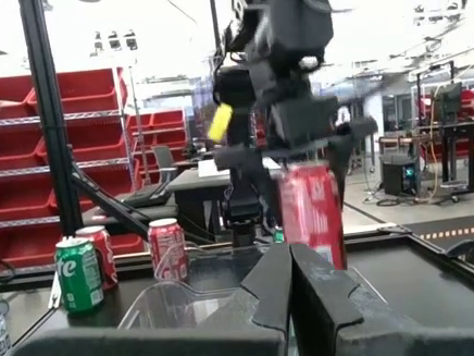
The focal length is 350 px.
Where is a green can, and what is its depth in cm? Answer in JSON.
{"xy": [75, 255], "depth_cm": 61.1}
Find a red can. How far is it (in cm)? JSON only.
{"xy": [309, 195], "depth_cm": 36.5}
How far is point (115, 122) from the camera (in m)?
2.51
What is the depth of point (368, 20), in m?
4.98
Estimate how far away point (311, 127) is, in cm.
34.6
